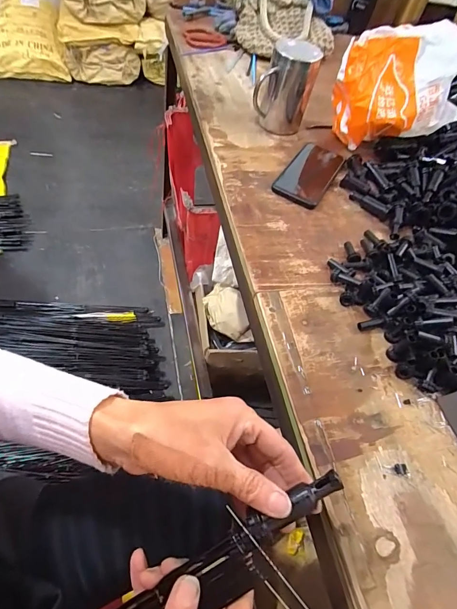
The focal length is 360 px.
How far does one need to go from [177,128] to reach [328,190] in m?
0.64

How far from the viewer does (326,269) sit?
487 mm

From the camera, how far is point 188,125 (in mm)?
1061

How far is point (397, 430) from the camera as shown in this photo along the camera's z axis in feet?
1.21

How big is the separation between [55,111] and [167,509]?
2.02 meters

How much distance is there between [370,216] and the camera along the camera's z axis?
22.26 inches

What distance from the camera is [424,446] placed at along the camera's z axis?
1.196ft

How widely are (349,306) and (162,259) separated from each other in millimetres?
1038

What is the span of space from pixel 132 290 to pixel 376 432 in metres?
1.06

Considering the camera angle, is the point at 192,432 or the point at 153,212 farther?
the point at 153,212

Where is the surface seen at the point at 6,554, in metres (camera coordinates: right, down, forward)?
(-0.213, 0.241, 0.326)

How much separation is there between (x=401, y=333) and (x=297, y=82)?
44.7 centimetres

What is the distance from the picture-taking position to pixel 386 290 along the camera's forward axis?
0.45 m

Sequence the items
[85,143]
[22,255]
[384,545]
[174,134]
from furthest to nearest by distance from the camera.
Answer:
[85,143], [22,255], [174,134], [384,545]

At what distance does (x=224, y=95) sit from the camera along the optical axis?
2.323 ft

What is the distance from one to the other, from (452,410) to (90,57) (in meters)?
2.24

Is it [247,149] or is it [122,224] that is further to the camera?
[122,224]

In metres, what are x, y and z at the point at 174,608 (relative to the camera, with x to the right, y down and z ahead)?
(-0.035, 0.195, 0.220)

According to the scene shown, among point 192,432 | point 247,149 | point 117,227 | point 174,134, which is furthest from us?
point 117,227

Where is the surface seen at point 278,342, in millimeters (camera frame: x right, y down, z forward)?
(56, 43, 405)

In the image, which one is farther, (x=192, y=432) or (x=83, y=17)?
(x=83, y=17)

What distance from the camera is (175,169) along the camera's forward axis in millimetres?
1114

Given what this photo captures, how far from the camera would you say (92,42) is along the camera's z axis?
1.85 m
